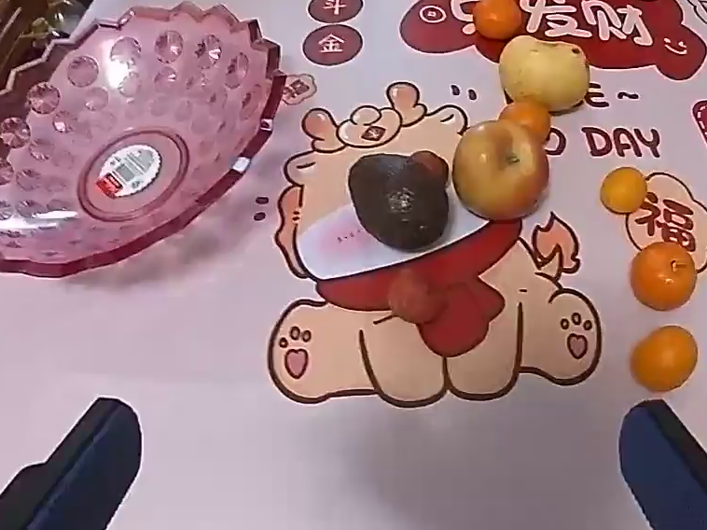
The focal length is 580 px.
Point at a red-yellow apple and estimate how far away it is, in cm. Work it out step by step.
Pixel: (498, 160)
Endpoints: (500, 120), (500, 219)
Apparent size = 219 − 120 = 99 px
True size ≈ 6.4 cm
Depth = focal length × true size ÷ apparent size = 580 × 6.4 ÷ 99 = 37.5 cm
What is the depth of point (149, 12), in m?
0.45
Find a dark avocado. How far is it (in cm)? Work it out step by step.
Pixel: (400, 202)
Endpoints: (353, 202), (449, 202)
Apparent size = 449 − 353 = 96 px
True size ≈ 5.9 cm
Depth = focal length × true size ÷ apparent size = 580 × 5.9 ÷ 96 = 35.6 cm
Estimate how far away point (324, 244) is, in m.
0.38
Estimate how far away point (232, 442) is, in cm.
31.2
